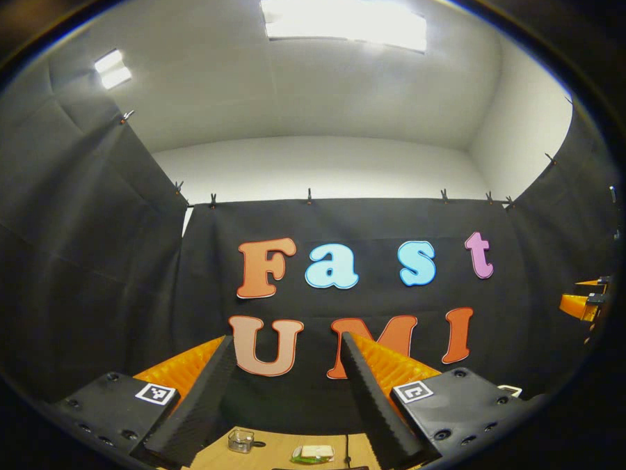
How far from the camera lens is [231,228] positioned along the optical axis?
104.0cm

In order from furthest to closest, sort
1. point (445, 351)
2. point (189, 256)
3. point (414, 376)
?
point (189, 256) → point (445, 351) → point (414, 376)

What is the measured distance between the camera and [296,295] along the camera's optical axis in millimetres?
856

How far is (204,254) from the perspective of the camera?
0.976 meters

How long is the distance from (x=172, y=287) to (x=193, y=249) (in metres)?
0.244

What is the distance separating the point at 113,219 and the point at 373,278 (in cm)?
103.9

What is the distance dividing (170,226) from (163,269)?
269mm

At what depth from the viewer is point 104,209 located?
51.3 cm

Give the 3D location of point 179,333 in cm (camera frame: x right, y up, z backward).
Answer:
(-57.4, -50.2, -76.3)

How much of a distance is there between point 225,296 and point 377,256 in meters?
0.678

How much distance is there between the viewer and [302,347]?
0.753 meters

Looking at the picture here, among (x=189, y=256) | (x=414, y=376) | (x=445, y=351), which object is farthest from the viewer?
(x=189, y=256)

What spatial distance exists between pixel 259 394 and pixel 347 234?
2.847 feet

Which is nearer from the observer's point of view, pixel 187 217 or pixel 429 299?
pixel 429 299

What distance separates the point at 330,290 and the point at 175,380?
812 millimetres

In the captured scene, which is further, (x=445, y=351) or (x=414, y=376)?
(x=445, y=351)

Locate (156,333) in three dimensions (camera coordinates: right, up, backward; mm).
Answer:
(-626, -470, -665)

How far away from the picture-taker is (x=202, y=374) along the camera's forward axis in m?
0.083

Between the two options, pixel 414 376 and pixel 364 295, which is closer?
pixel 414 376

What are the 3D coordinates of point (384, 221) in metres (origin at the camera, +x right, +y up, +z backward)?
(0.330, 0.068, -0.987)

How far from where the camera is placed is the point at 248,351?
0.757m

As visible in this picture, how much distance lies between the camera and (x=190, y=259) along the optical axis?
956 millimetres

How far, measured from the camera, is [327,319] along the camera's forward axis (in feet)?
2.609
